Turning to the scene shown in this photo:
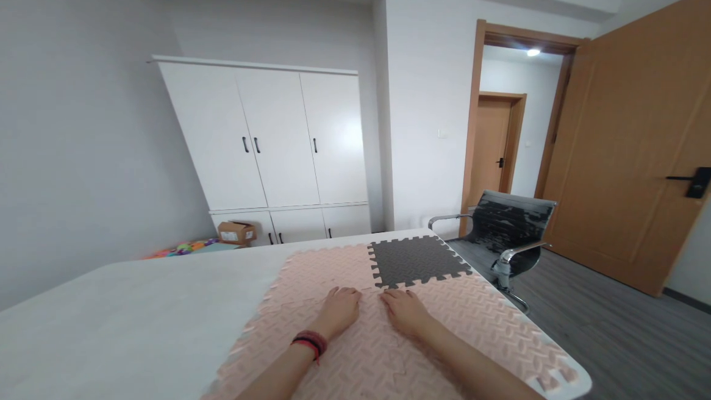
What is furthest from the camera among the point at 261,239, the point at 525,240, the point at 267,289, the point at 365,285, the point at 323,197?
the point at 261,239

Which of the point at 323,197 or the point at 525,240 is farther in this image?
the point at 323,197

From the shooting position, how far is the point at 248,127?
139.5 cm

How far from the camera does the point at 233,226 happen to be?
160.5 centimetres

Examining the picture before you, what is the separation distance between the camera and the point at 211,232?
1856 millimetres

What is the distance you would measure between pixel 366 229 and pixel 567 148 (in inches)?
80.55

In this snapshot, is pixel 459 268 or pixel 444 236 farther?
pixel 444 236

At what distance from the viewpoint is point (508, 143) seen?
8.981 ft

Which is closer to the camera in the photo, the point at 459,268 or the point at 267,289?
the point at 459,268

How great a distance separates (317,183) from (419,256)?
3.732ft

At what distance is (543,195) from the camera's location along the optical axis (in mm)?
1604

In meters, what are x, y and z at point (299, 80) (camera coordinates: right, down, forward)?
(-0.344, -0.991, 1.236)

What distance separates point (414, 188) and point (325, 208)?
76.9 cm

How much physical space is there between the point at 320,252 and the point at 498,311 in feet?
2.05

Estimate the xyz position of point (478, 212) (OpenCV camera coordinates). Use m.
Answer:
(0.896, 0.130, 1.245)

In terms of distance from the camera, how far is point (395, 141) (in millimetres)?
1277

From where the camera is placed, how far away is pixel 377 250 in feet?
2.50

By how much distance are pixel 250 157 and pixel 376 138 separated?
110.7 centimetres

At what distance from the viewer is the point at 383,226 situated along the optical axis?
227.8cm

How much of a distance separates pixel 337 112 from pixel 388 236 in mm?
1143

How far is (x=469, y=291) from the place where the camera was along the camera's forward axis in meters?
0.47

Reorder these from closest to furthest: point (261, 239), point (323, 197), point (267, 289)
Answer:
point (267, 289) < point (323, 197) < point (261, 239)

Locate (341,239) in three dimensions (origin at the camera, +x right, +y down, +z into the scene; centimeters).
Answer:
(-6.0, 24.5, 96.6)
